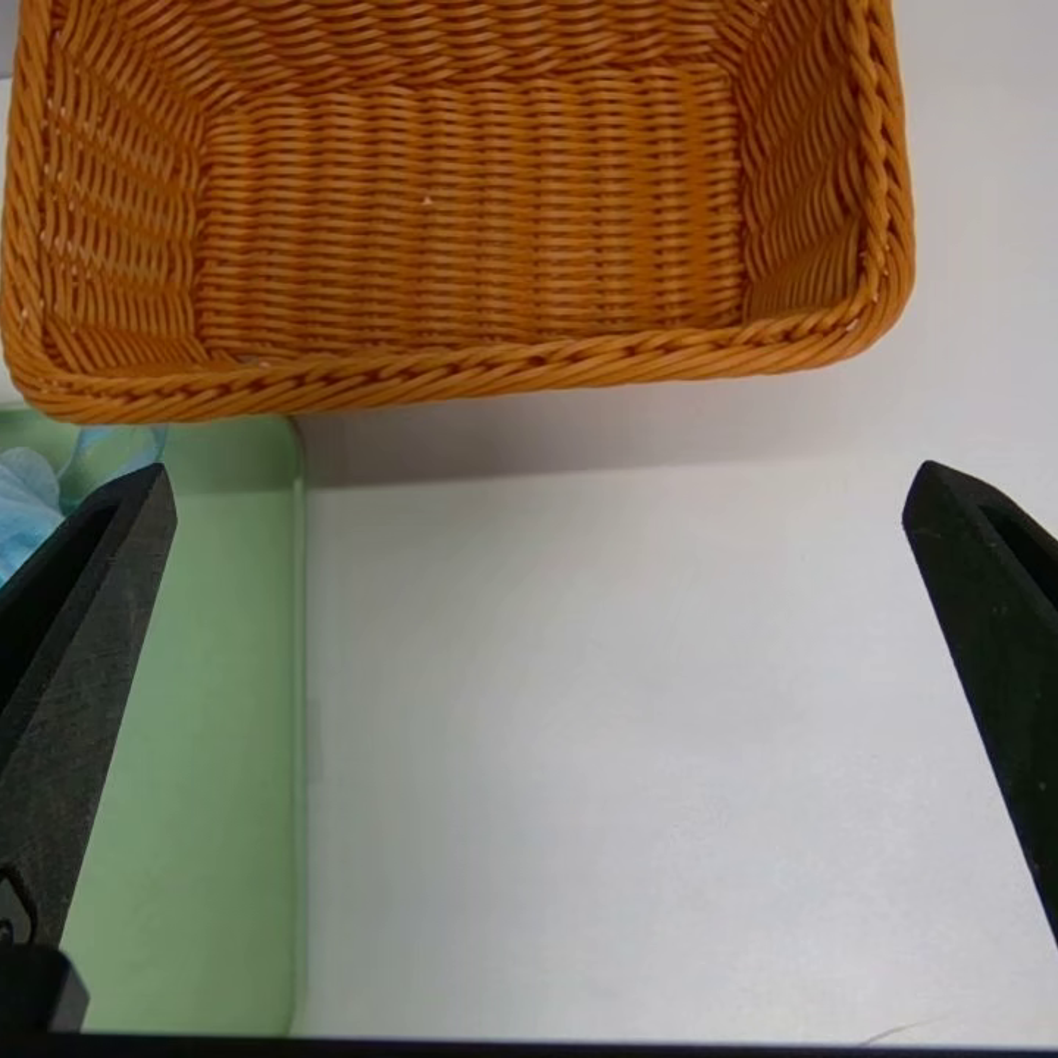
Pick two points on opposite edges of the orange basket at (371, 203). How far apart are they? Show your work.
True size ≈ 29.6 cm
Opposite edges: (5, 210), (910, 210)
Size in pixels = 910 - 5 = 905 px
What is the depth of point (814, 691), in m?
0.35
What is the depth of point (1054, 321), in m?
0.36
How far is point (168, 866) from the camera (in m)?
0.37
